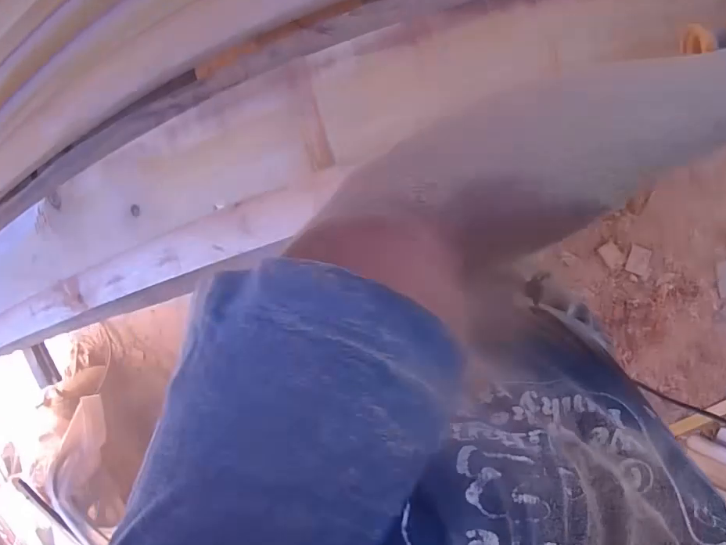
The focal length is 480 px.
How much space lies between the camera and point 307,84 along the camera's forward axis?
37.6 centimetres

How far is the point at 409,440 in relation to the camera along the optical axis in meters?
0.148

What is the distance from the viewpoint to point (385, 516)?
5.42 inches

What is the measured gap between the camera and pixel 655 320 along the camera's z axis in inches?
48.21

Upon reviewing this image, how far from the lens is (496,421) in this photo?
236mm

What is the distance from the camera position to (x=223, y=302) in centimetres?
17.4

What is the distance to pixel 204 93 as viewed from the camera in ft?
1.554

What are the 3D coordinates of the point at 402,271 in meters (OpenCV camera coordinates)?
(0.014, 0.000, 0.170)

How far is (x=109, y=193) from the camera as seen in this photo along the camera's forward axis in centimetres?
44.6

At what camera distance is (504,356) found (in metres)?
0.323

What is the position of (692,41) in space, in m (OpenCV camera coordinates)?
(0.192, -0.142, 0.215)
